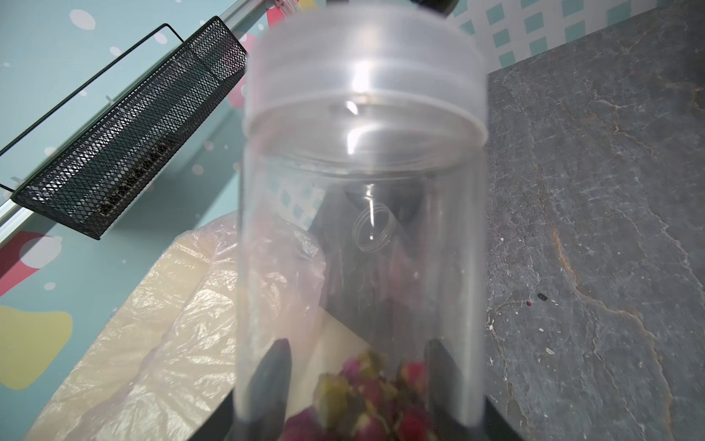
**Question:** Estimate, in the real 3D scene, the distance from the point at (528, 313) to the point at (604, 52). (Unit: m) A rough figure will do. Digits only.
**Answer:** 0.44

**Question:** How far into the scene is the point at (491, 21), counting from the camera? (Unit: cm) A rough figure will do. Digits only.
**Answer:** 53

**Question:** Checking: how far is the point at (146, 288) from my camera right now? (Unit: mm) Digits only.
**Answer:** 289

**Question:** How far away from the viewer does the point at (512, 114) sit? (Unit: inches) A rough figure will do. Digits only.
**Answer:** 18

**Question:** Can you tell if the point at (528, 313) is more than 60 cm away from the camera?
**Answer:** nope

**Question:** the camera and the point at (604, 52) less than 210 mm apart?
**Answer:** nope

